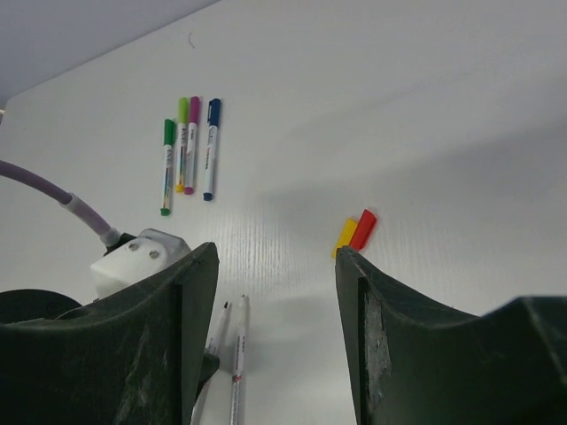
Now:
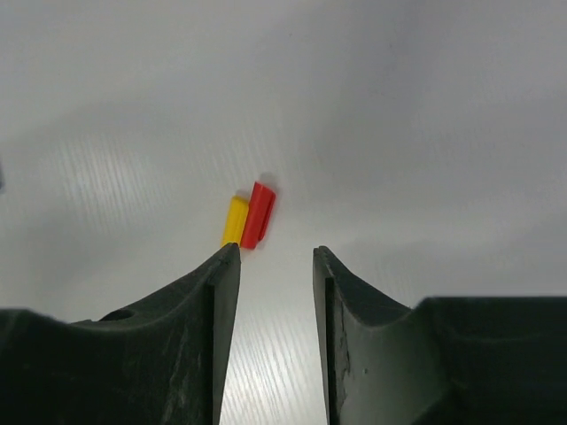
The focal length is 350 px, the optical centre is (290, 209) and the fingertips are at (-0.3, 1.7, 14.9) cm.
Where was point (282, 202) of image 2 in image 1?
[381, 226]
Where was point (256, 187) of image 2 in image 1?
[364, 212]
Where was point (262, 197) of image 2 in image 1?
[367, 219]
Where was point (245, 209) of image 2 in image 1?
[355, 226]
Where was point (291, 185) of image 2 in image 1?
[388, 216]
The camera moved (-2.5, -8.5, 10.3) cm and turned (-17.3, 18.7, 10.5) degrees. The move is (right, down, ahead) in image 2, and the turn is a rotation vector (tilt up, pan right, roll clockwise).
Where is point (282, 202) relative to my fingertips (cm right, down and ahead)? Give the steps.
In image 1: (381, 226)
Lens distortion: small
Corrected for the turn = (381, 226) rotated by (17.3, -18.7, -10.5) degrees = (257, 112)
Parallax in y = 112 − 202 = -90 px
Pixels from centre = 112 − 209 = -97 px
Depth = (focal length × move down − pixels from centre × move ahead) ÷ parallax = (350 × (-8.5) − (-97) × 10.3) ÷ (-90) = (-2975 − (-999.1)) ÷ (-90) = -1975.9 ÷ (-90) = 22.0 cm
Right of the camera = (x − centre x) × depth ÷ focal length = (282 − 290) × 22.0 ÷ 350 = -0.5 cm
Down from the camera = (y − centre y) × depth ÷ focal length = (202 − 209) × 22.0 ÷ 350 = -0.4 cm
From the fingertips = (right, down, depth) − fingertips = (-0.5, -0.4, 22.0) − (-0.3, 1.7, 14.9) = (-0.2, -2.1, 7.1) cm
Between the fingers? no
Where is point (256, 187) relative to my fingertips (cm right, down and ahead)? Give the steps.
In image 1: (364, 212)
Lens distortion: small
Corrected for the turn = (364, 212) rotated by (17.3, -18.7, -10.5) degrees = (238, 100)
Parallax in y = 100 − 187 = -87 px
Pixels from centre = 100 − 209 = -109 px
Depth = (focal length × move down − pixels from centre × move ahead) ÷ parallax = (350 × (-8.5) − (-109) × 10.3) ÷ (-87) = (-2975 − (-1122.7)) ÷ (-87) = -1852.3 ÷ (-87) = 21.3 cm
Right of the camera = (x − centre x) × depth ÷ focal length = (256 − 290) × 21.3 ÷ 350 = -2.1 cm
Down from the camera = (y − centre y) × depth ÷ focal length = (187 − 209) × 21.3 ÷ 350 = -1.3 cm
From the fingertips = (right, down, depth) − fingertips = (-2.1, -1.3, 21.3) − (-0.3, 1.7, 14.9) = (-1.8, -3.0, 6.4) cm
Between the fingers? no
